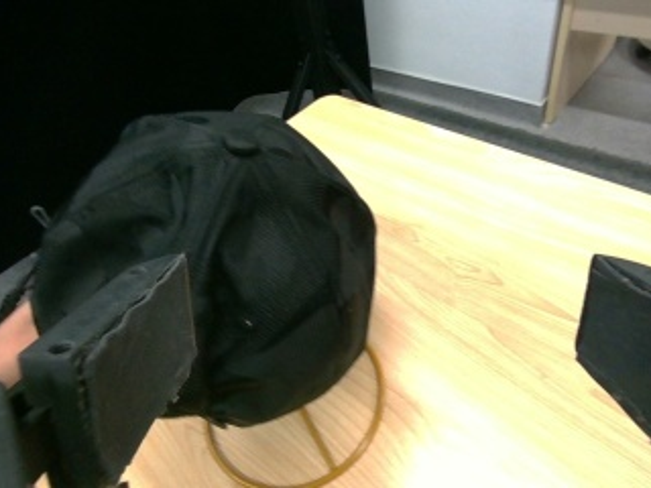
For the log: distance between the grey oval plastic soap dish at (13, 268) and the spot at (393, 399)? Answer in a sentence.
I don't see a grey oval plastic soap dish.

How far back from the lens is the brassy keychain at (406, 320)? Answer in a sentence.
I can't find the brassy keychain in this picture.

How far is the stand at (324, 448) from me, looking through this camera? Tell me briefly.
Somewhere near 13.7 in.

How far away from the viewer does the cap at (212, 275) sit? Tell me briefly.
About 7.1 in.

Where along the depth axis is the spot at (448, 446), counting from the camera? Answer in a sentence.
It's roughly 13.0 in from the lens.

